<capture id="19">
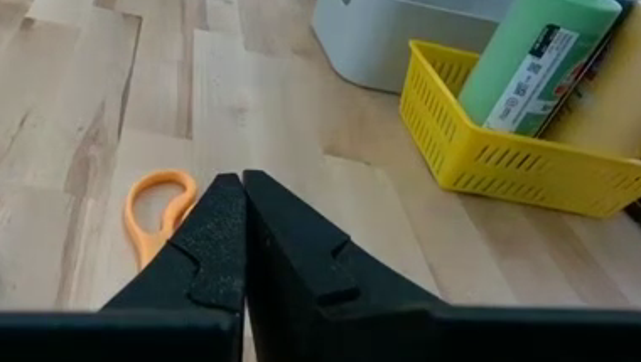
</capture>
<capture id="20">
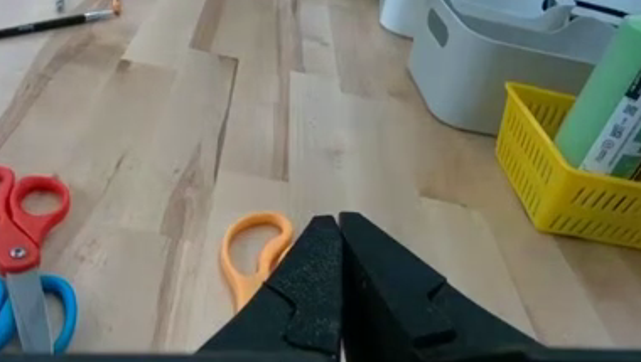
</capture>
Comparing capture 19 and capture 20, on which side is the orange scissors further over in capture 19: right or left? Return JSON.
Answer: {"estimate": "left"}
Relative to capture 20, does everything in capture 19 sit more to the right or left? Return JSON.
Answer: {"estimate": "left"}
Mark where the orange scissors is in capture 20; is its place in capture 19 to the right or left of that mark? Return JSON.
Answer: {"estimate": "left"}
